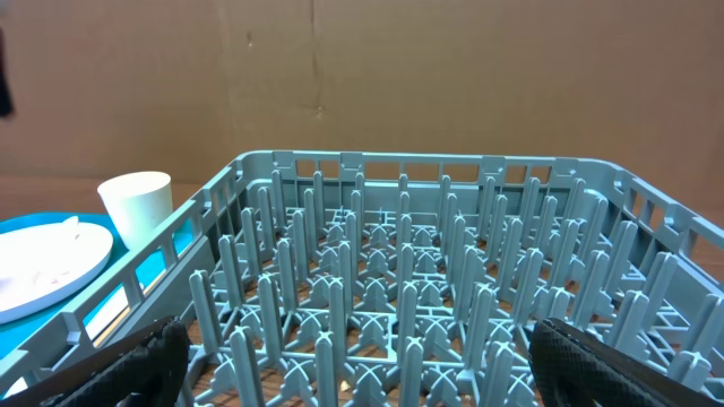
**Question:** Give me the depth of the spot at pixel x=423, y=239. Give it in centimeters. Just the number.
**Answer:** 47.8

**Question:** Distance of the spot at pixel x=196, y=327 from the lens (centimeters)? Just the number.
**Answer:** 34.3

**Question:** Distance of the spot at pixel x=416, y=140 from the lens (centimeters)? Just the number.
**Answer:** 58.8

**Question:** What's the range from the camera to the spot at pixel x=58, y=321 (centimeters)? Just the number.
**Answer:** 22.1

